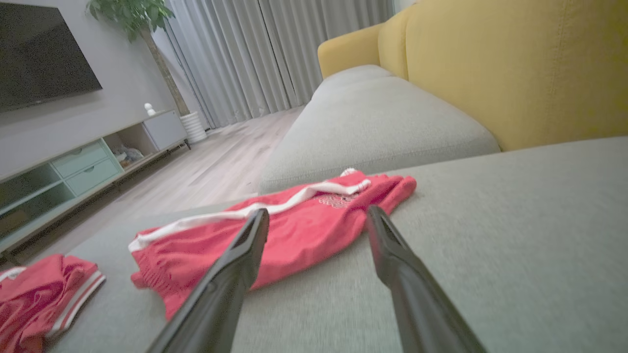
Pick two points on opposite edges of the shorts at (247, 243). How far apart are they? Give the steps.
True span: about 31.9 cm
Edge pixels: (133, 283), (416, 184)
Span in pixels = sqrt((416 - 133)^2 + (283 - 184)^2) = 300 px
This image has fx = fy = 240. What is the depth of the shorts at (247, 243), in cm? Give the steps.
Depth = focal length * true span / span in pixels = 240 * 31.9 / 300 = 25.5 cm
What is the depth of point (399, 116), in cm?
63.1
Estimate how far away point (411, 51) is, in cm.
118.3
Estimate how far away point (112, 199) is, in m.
2.04
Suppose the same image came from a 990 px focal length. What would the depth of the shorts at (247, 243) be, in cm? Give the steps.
Depth = focal length * true span / span in pixels = 990 * 31.9 / 300 = 105.3 cm
